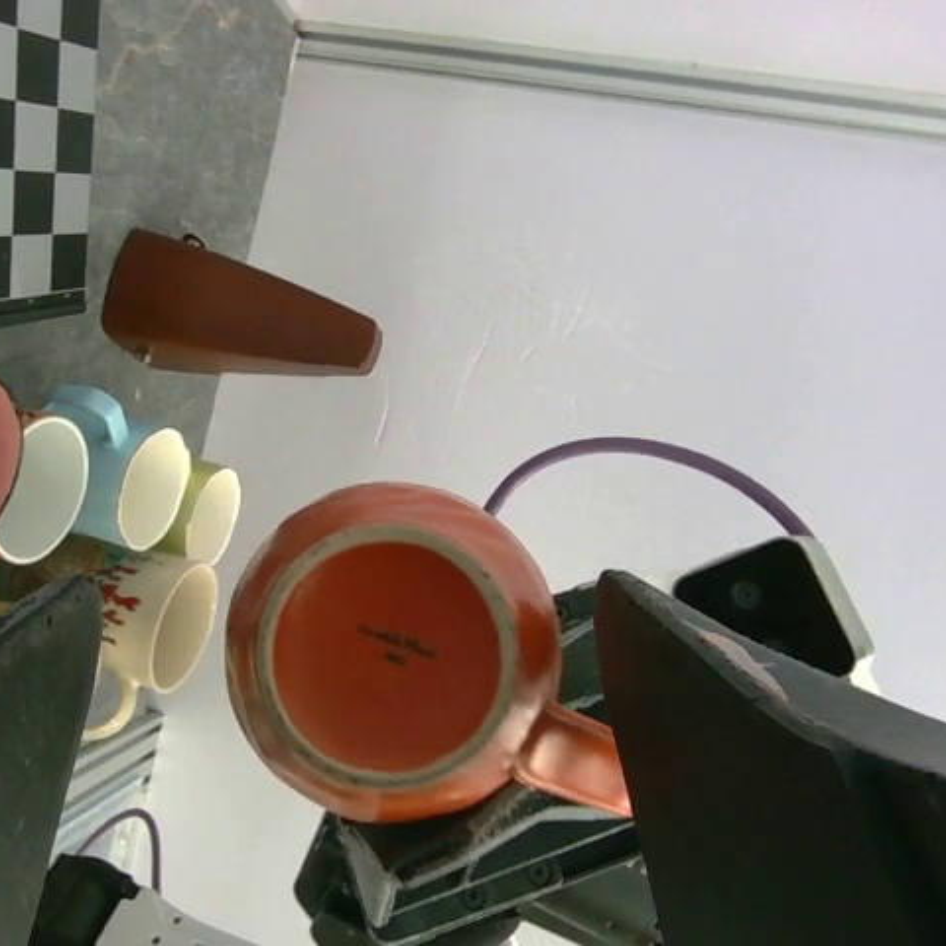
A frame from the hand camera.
> By how much, and which way, is the black-and-white checkerboard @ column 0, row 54 off to the side of the gripper?
A) 178 mm to the right B) 178 mm to the left
B) 178 mm to the left
> fingertips to the black-and-white checkerboard, forward component along the tool axis only?
A) 365 mm B) 173 mm
A) 365 mm
